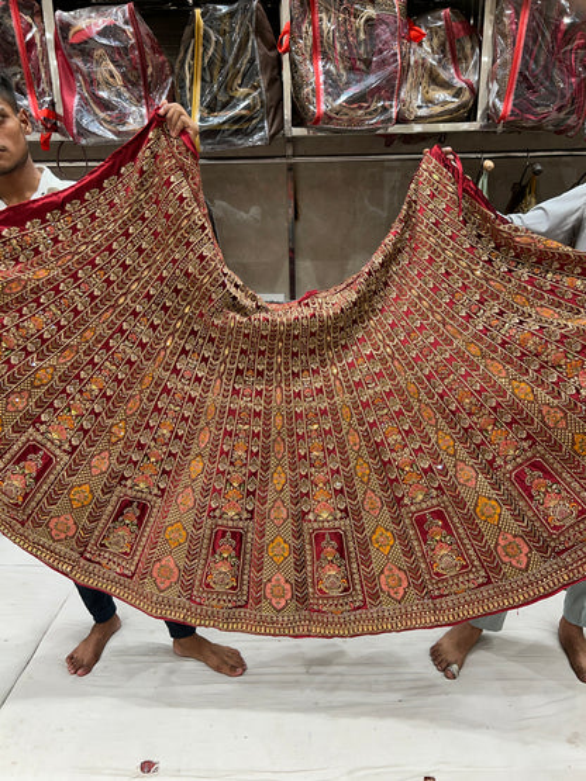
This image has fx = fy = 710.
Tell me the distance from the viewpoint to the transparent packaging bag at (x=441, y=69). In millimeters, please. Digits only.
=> 2467
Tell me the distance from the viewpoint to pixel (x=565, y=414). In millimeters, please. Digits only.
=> 1738
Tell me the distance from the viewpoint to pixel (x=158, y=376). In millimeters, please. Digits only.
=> 1892
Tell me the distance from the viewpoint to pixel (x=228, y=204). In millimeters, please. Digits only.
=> 3068
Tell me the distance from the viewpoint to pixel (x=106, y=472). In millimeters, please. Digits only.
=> 1843
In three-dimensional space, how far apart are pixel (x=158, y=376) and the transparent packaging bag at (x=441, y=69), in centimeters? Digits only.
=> 150
